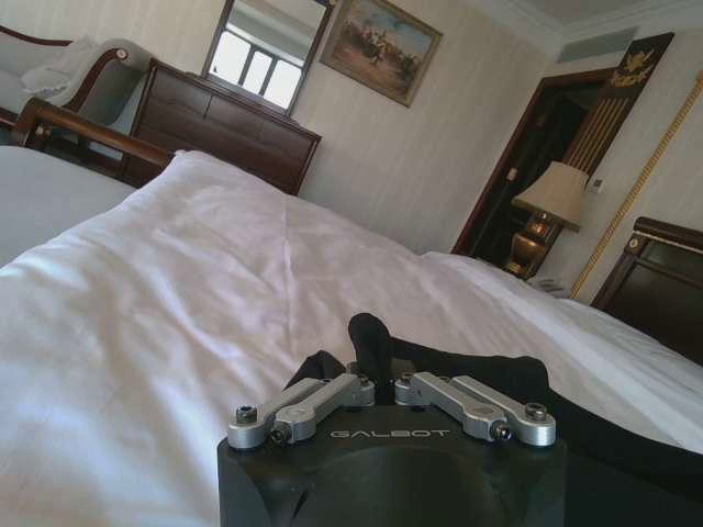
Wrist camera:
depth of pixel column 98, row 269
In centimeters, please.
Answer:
45.3 cm
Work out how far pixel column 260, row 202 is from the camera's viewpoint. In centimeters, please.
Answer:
112.5 cm
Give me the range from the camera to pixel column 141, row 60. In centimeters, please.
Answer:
256.9 cm
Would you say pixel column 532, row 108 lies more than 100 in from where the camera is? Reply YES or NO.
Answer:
YES
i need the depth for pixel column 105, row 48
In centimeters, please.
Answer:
240.2 cm
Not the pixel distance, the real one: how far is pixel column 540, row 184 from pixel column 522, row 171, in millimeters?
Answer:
1232 mm
